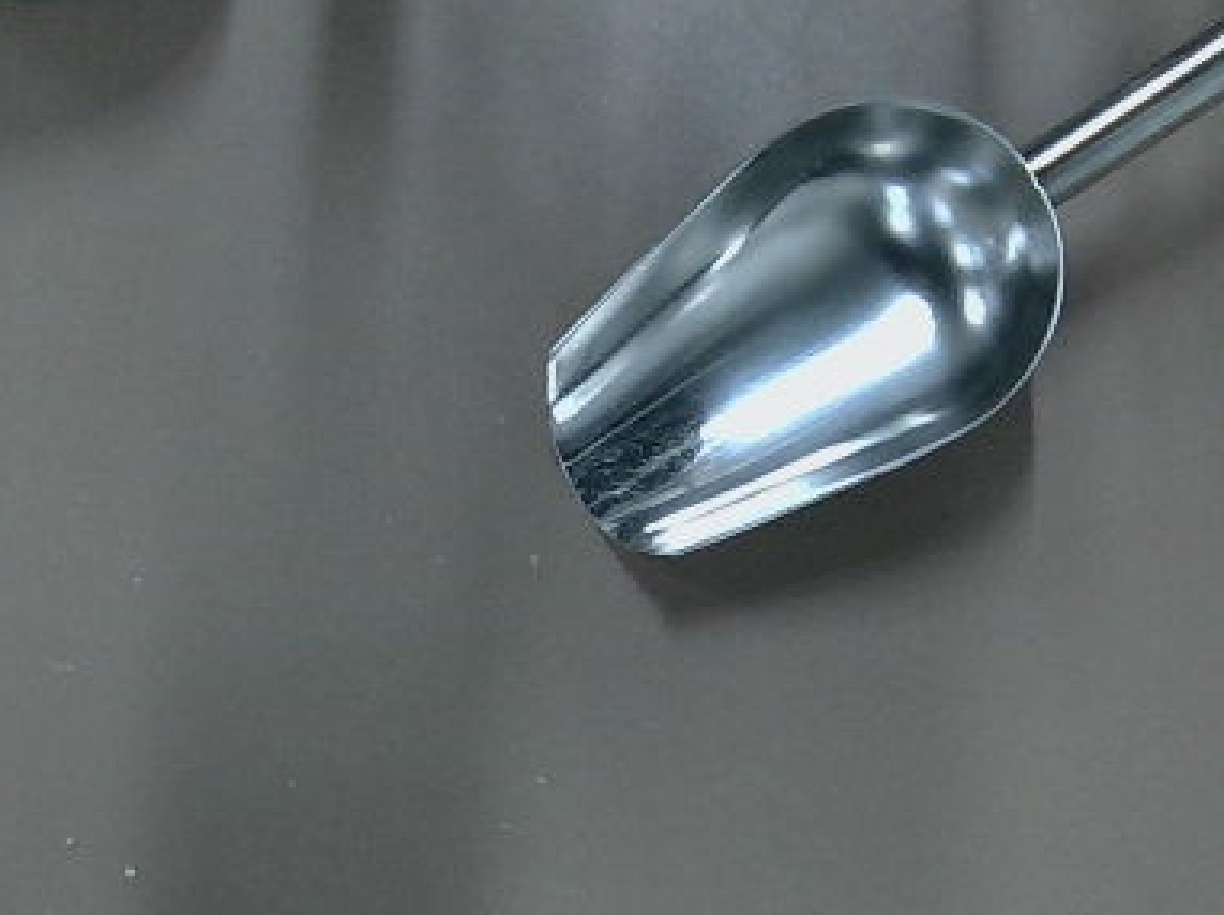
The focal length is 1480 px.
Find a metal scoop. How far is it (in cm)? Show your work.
Pixel: (849, 303)
Edge pixels: (891, 105), (1027, 378)
Size in the image = √((1027 - 891)² + (378 - 105)²) = 305 px
Actual size ≈ 8.3 cm
Depth = focal length × actual size / size in the image = 1480 × 8.3 / 305 = 40.3 cm
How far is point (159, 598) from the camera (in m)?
0.43
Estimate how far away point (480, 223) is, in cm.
44.2
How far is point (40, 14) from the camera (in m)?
0.46
